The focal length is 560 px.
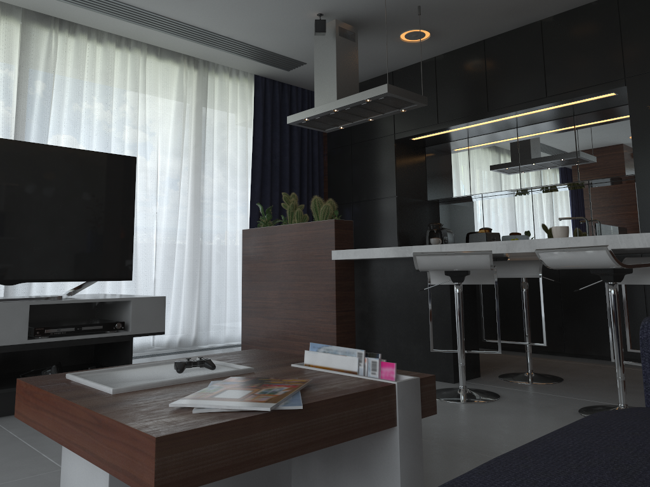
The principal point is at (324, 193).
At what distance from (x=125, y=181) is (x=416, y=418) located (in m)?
2.30

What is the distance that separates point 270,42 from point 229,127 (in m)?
0.99

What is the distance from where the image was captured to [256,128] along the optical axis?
546 cm

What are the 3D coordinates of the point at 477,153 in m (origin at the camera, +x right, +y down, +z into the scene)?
(1.41, -0.38, 5.21)

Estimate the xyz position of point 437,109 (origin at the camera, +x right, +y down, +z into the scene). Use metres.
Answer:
(1.01, -0.75, 5.01)

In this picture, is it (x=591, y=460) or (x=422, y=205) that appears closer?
(x=591, y=460)

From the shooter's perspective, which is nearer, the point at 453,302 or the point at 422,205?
the point at 453,302

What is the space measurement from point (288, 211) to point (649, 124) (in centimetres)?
252

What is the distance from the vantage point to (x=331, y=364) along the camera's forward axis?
1.59 metres

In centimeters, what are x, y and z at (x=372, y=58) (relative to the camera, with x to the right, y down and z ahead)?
(44, -123, 511)

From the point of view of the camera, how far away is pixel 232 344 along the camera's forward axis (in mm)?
4984

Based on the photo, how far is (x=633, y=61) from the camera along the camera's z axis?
3.84 metres

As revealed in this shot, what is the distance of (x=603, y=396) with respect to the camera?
274 centimetres

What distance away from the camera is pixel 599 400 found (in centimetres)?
266

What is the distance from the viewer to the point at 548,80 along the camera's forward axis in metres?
4.27

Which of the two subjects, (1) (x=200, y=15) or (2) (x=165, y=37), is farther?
(2) (x=165, y=37)

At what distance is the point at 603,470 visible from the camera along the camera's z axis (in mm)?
847

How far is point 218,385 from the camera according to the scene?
52.1 inches

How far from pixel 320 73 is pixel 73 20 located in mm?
1920

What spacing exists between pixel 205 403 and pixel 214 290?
3989 millimetres

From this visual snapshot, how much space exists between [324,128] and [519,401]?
105 inches

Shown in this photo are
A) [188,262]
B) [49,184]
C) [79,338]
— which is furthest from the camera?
[188,262]

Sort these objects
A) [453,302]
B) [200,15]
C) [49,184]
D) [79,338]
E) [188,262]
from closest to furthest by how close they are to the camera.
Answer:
1. [79,338]
2. [49,184]
3. [453,302]
4. [200,15]
5. [188,262]
